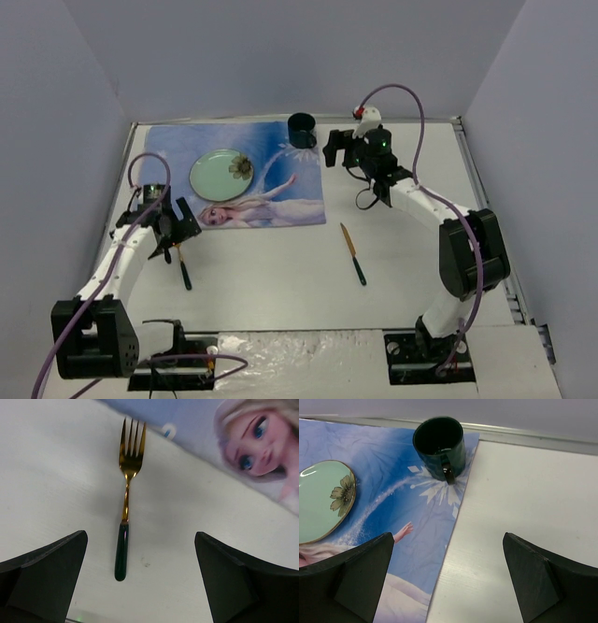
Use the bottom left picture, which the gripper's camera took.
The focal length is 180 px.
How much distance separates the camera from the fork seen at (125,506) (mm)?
205mm
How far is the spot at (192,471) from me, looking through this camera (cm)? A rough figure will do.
20cm
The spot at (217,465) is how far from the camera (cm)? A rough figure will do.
19cm
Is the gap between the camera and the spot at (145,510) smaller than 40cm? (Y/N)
Y
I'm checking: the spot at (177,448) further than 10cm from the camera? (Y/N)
Y
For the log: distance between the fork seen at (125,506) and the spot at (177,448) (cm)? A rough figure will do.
8cm
